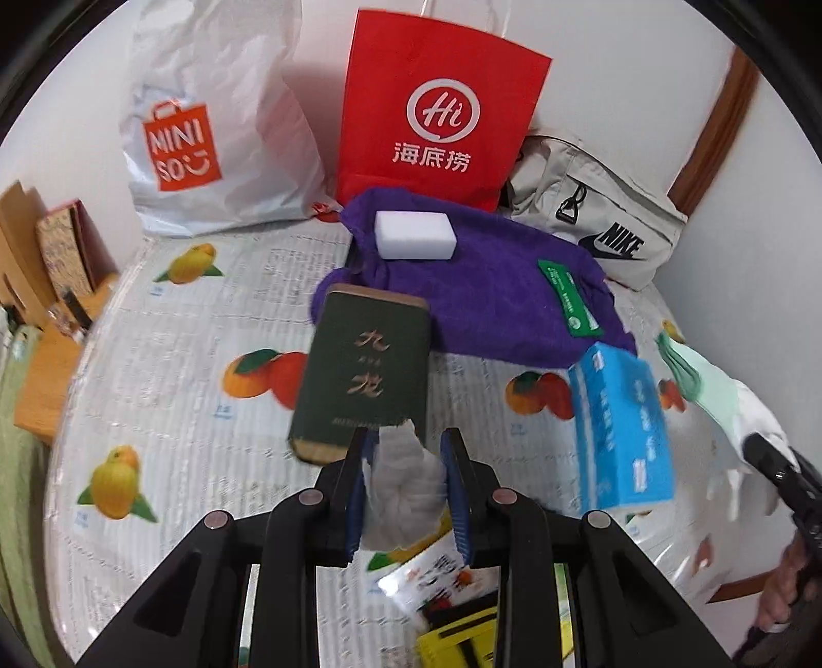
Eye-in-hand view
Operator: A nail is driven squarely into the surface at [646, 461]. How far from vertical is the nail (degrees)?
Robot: 3
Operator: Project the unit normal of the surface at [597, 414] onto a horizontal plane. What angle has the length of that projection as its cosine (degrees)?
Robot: 4
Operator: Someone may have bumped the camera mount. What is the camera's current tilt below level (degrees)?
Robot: 51
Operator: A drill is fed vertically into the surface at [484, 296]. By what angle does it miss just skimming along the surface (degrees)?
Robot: 87
